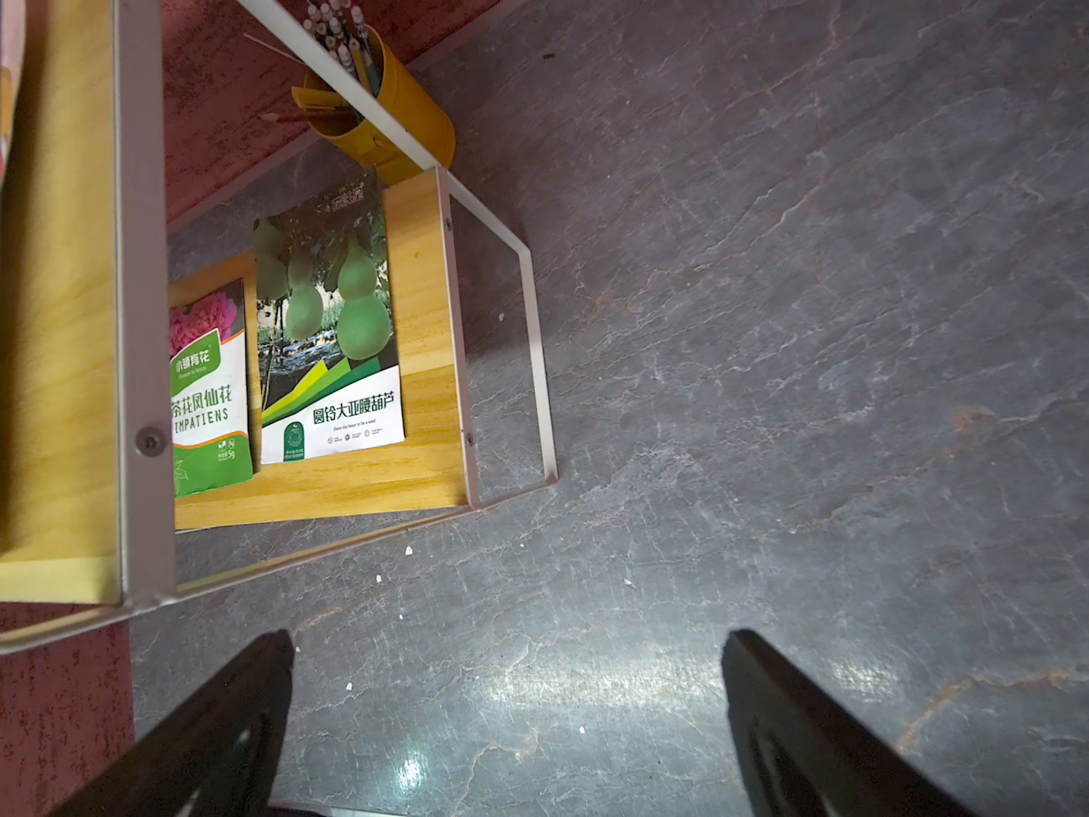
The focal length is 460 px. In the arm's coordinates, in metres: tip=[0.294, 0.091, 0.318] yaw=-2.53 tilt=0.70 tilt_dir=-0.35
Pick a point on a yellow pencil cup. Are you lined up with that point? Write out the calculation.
Yellow pencil cup: at (405, 97)
Spot straight below the gripper: (666, 503)
Gap right in the image ~ -0.198 m
Gap up in the image ~ 0.326 m
Image right, in the arm's axes = (cos(yaw), sin(yaw)) = (cos(-2.53), sin(-2.53)) = (-0.819, -0.574)
Image up, in the arm's axes = (-sin(yaw), cos(yaw)) = (0.574, -0.819)
Move = gap right * image right + gap up * image up = -0.198 * (-0.819, -0.574) + 0.326 * (0.574, -0.819) = (0.349, -0.153) m
New position = tip + move = (0.294, 0.091) + (0.349, -0.153) = (0.643, -0.062) m
Length of the move = sqrt(0.349**2 + (-0.153)**2) = 0.381 m
Lined up (within 0.02 m)? 0.381 >= 0.02, so no
